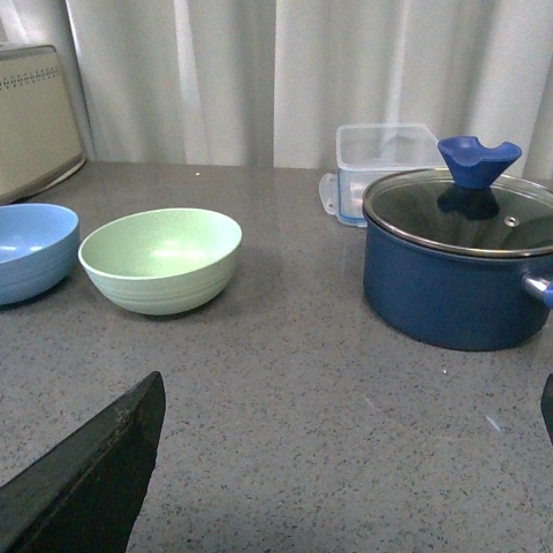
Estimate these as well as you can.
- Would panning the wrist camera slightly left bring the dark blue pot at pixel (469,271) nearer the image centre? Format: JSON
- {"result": "no"}
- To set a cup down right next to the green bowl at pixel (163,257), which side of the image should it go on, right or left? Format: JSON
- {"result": "left"}
